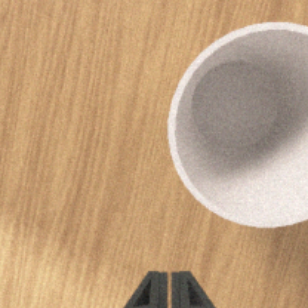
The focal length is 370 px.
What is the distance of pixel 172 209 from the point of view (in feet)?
0.872

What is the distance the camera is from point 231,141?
248 mm

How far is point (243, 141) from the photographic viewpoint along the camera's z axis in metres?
0.248

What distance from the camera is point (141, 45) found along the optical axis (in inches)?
9.36
